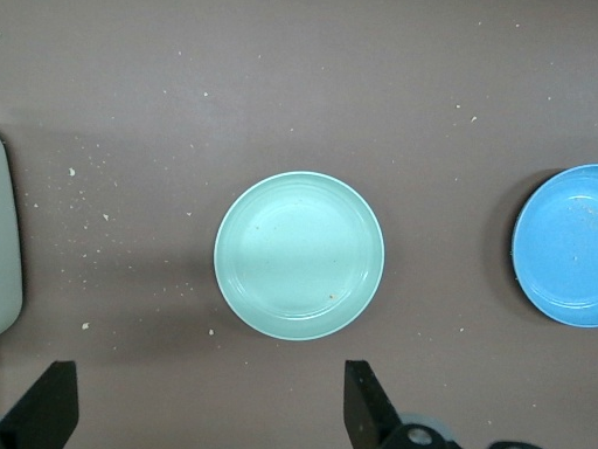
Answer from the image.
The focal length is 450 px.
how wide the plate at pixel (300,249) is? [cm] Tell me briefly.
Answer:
Maybe 20.0 cm.
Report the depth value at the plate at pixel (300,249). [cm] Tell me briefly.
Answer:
Somewhere near 54.2 cm.
